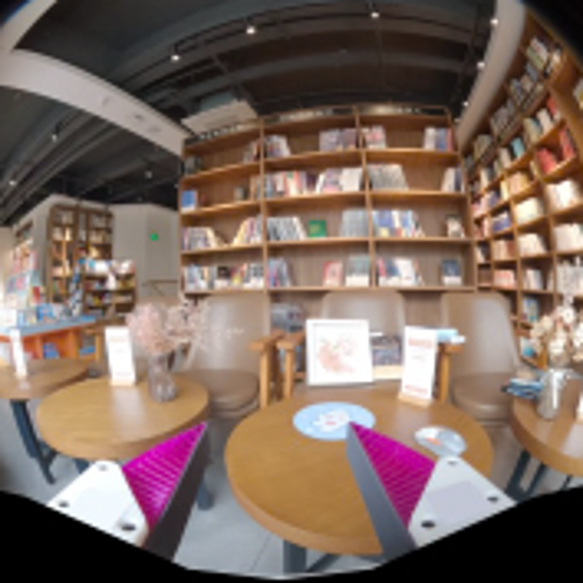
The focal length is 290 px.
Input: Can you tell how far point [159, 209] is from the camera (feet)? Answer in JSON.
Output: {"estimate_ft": 20.3}
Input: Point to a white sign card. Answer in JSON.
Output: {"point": [340, 350]}
